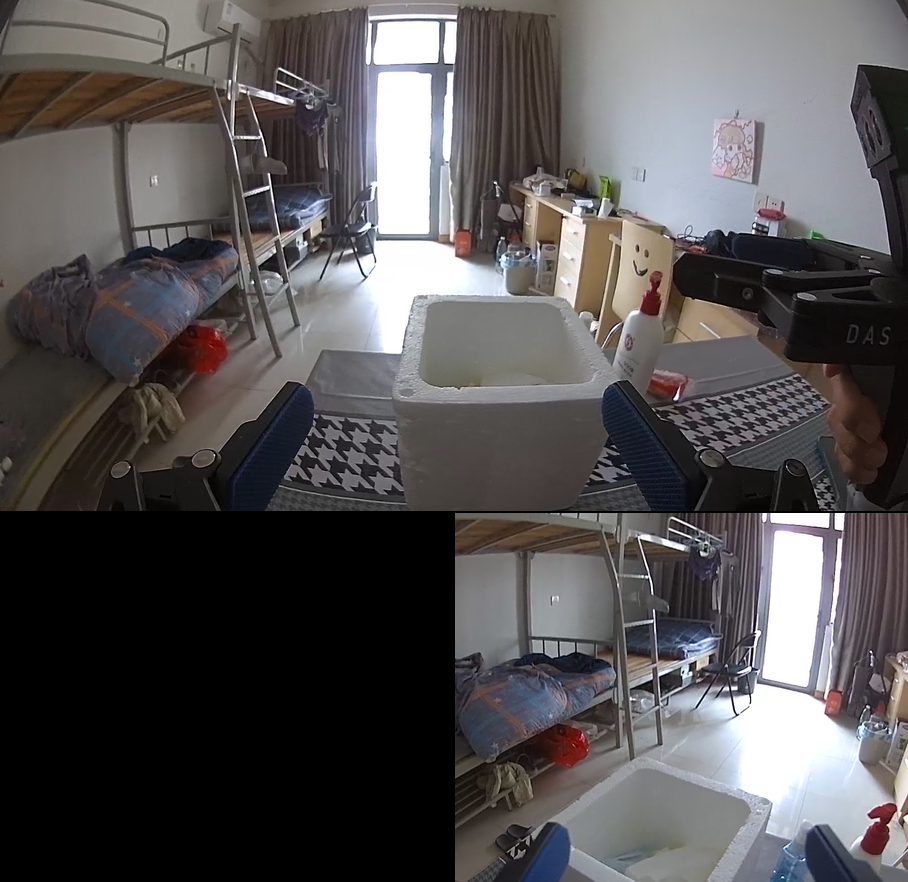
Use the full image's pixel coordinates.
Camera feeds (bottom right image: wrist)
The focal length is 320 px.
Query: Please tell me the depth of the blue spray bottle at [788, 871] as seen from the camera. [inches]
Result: 13.3 in
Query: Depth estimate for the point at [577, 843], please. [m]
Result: 0.285 m
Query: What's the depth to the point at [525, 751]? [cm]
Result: 179.6 cm
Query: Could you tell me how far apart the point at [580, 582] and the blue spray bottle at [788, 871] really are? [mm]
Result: 3093 mm
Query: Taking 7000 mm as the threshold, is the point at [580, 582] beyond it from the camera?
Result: No
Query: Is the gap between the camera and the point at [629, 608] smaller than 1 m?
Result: No
